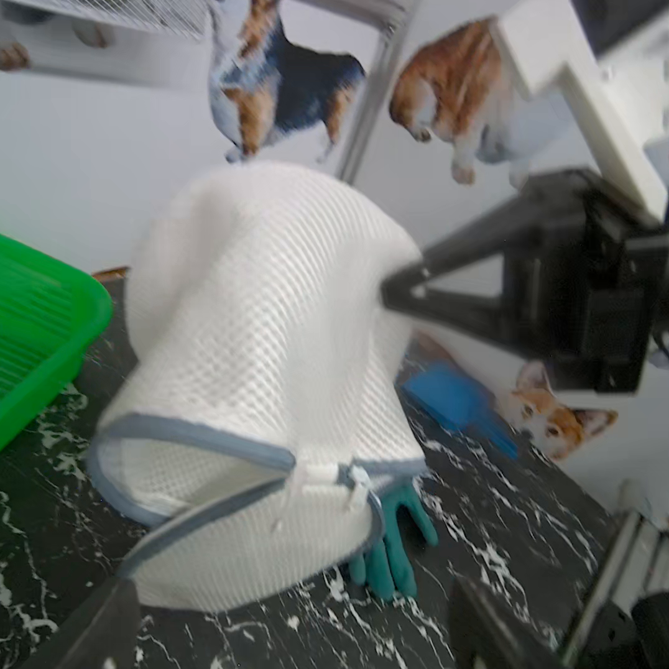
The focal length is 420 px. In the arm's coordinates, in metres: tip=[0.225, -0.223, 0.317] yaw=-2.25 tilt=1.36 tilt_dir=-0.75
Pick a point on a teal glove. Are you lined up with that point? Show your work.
Teal glove: pixel (378, 568)
Going straight down, the gripper lands: below the picture
Gap right in the picture ≈ 0.177 m
Gap up in the picture ≈ 0.161 m
Picture right, in the arm's axes = (cos(yaw), sin(yaw)) = (cos(-2.25), sin(-2.25)) = (-0.628, -0.778)
Picture up, in the arm's axes = (-sin(yaw), cos(yaw)) = (0.778, -0.628)
Move = gap right × picture right + gap up × picture up = 0.177 × (-0.628, -0.778) + 0.161 × (0.778, -0.628) = (0.014, -0.239) m
Target = tip + move = (0.225, -0.223) + (0.014, -0.239) = (0.239, -0.462) m
Length of the move = √(0.014² + (-0.239)²) = 0.239 m
Lined up (within 0.02 m)? 0.239 ≥ 0.02, so no
